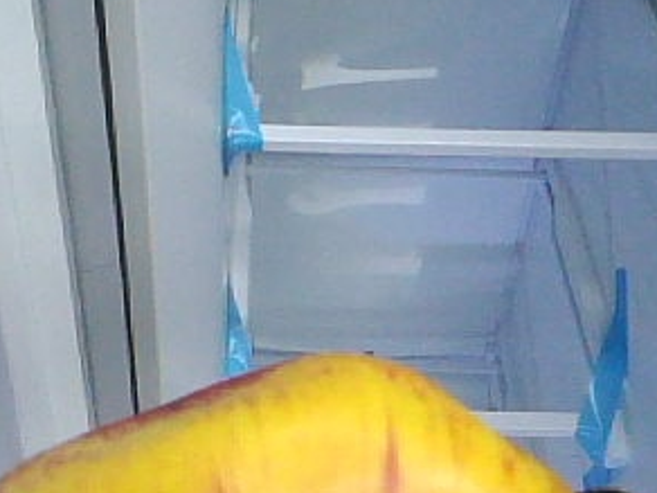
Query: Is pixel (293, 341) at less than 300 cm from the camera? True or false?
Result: True.
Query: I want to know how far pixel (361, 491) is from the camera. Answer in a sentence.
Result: In this image, the depth of pixel (361, 491) is roughly 8.8 cm.
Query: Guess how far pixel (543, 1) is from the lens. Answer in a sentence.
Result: Looking through the camera, pixel (543, 1) is about 100.0 cm away.
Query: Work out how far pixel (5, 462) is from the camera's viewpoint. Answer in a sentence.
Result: In camera coordinates, pixel (5, 462) has a depth of 44.9 cm.
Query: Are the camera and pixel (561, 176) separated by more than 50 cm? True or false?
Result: True.
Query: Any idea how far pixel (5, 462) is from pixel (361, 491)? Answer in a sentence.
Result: Pixel (5, 462) and pixel (361, 491) are 39.1 cm apart.
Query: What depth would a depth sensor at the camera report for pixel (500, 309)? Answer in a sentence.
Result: Pixel (500, 309) appears at a camera distance of 119.6 cm.
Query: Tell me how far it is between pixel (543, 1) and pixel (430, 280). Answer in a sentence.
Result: A string stretched from pixel (543, 1) to pixel (430, 280) would measure 32.3 cm.
